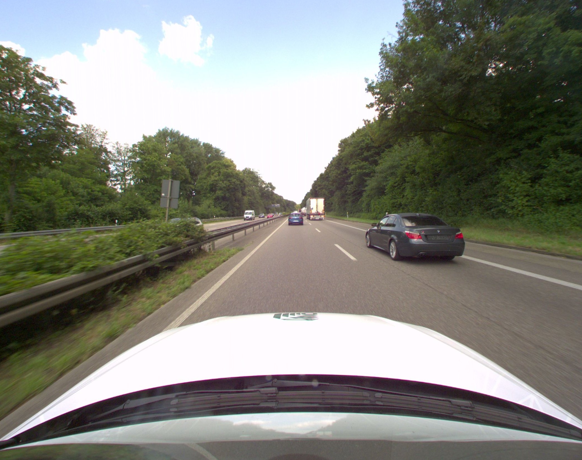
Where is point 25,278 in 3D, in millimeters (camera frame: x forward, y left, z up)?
(3130, 3028, -540)

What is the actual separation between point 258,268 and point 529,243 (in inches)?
397

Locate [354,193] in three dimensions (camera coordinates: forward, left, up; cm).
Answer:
(5011, -1186, 682)

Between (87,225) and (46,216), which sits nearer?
(46,216)

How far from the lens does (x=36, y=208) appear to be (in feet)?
67.9

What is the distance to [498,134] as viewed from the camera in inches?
630

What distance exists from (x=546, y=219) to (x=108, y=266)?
16541mm

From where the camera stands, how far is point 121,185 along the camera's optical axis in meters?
52.5

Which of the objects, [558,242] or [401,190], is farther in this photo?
[401,190]

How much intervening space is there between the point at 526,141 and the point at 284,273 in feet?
52.7

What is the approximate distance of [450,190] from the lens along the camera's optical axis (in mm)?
19824

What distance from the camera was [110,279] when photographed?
4508 millimetres

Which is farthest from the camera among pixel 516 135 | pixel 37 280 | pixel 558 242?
pixel 516 135

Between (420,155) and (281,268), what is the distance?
89.7 feet

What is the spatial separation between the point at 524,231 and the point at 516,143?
5.56 meters

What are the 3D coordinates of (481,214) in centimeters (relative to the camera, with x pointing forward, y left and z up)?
(1681, -1193, 99)

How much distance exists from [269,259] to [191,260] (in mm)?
2528

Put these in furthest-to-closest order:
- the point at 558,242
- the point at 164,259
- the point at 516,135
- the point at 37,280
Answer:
1. the point at 516,135
2. the point at 558,242
3. the point at 164,259
4. the point at 37,280

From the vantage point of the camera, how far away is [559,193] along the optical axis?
39.2 ft

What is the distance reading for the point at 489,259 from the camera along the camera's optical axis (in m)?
8.19

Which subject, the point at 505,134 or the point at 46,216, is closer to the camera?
the point at 505,134

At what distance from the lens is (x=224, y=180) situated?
71.9m

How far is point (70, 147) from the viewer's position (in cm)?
2262
